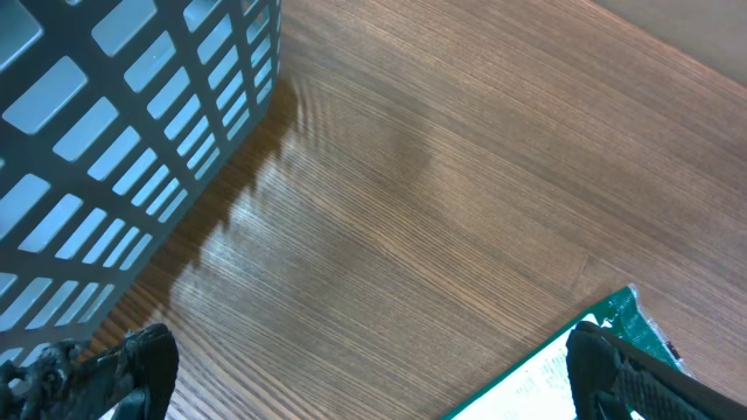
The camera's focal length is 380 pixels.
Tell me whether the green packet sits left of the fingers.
No

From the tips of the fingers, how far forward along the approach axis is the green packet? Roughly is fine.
5 inches

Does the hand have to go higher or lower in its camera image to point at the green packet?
Down

